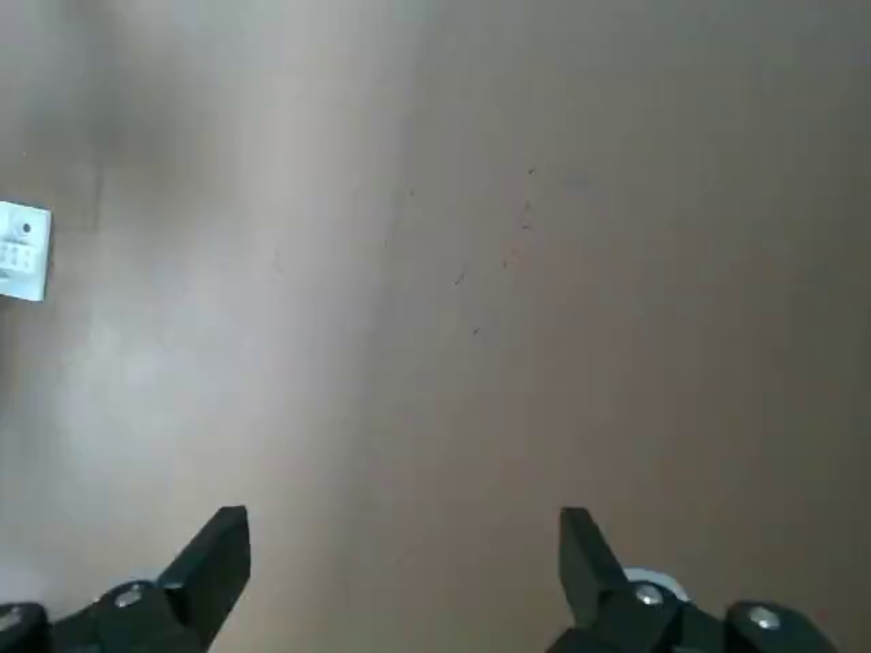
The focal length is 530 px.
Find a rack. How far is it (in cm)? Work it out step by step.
Location: (19, 252)
Edge pixels: (19, 299), (26, 205)
Apparent span = √((26 - 19)² + (299 - 205)²) = 94 px
True span ≈ 10.2 cm
Distance = focal length · true span / apparent span = 530 · 10.2 / 94 = 57.5 cm
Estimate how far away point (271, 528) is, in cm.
59.6
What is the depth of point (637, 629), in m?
0.09
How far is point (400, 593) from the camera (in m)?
0.60
